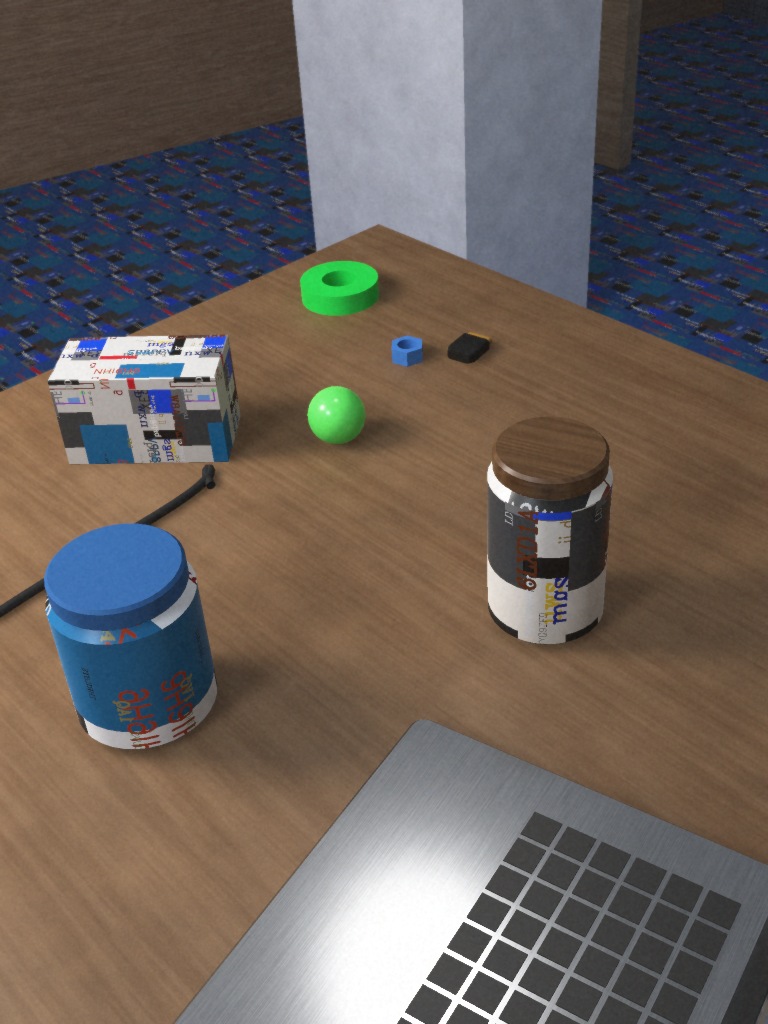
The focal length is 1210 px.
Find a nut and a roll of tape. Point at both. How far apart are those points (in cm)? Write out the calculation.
Nut: pixel (407, 351), depth ≈ 101.9 cm
Roll of tape: pixel (339, 288), depth ≈ 110.4 cm
Gap across the image ≈ 9.1 cm
Depth gap = 110.4 - 101.9 = 8.5 cm
Distance = √(gap across the image² + depth gap²) = √(9.1² + 8.5²) = 12.5 cm
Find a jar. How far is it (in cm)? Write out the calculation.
Position in the image: (548, 529)
Edge pixels: (550, 417), (550, 643)
Size in the image = 643 - 417 = 226 px
True size ≈ 13.8 cm
Depth = focal length × true size / size in the image = 1210 × 13.8 / 226 = 73.9 cm
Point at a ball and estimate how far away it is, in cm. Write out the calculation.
Position in the image: (336, 415)
Edge pixels: (337, 386), (337, 443)
Size in the image = 443 - 386 = 57 px
True size ≈ 4.3 cm
Depth = focal length × true size / size in the image = 1210 × 4.3 / 57 = 91.3 cm
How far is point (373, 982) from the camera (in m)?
0.56
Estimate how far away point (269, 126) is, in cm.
350.5
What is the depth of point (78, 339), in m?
0.94
